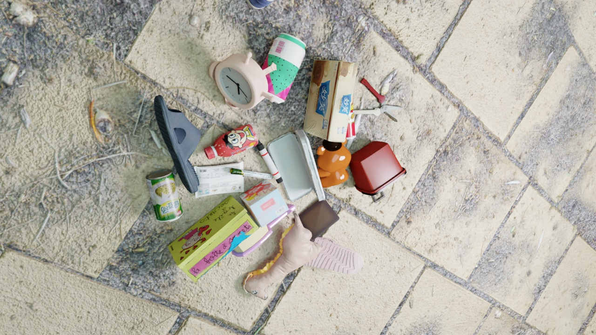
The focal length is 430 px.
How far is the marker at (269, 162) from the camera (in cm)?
119.1
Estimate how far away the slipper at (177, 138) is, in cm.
105.5
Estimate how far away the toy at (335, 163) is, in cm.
125.2
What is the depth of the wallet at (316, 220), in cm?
129.9
